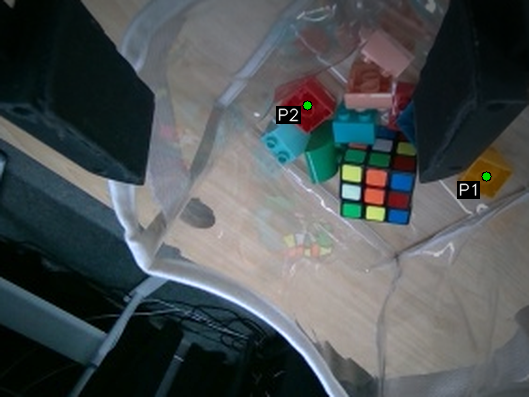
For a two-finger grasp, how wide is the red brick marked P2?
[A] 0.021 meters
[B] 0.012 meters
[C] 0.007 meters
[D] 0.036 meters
[D] 0.036 meters
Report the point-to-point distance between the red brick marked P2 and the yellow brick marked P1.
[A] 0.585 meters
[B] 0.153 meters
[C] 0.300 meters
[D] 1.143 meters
[B] 0.153 meters
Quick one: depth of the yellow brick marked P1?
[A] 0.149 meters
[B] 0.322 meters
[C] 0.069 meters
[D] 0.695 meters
[B] 0.322 meters
